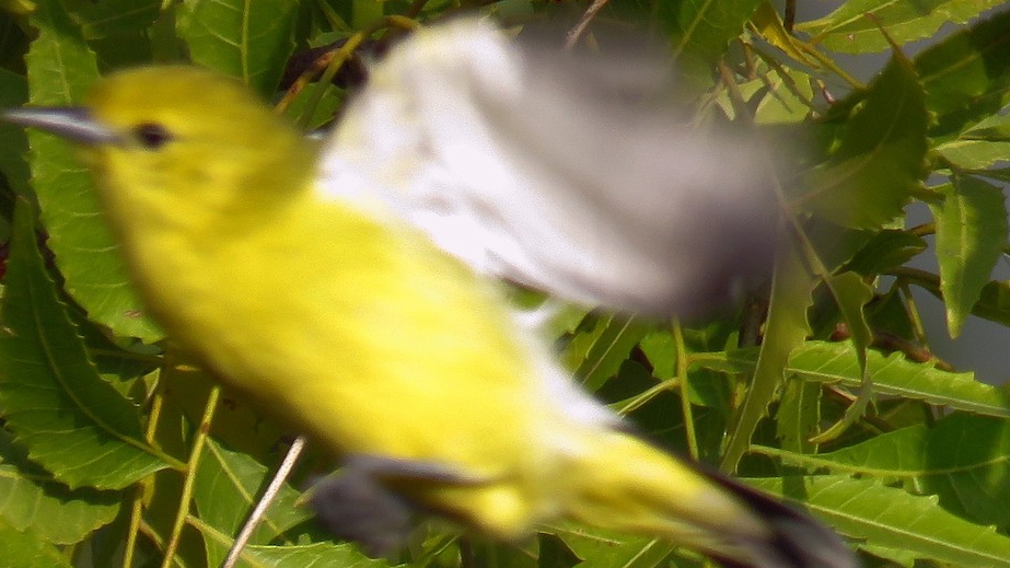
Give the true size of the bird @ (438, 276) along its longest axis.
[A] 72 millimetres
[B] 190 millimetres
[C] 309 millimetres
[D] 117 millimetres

[D] 117 millimetres

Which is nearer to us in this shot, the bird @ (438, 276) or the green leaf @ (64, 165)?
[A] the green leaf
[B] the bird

[B] the bird

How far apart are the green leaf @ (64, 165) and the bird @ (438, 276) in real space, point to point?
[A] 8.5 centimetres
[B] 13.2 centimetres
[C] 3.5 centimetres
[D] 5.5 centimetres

[A] 8.5 centimetres

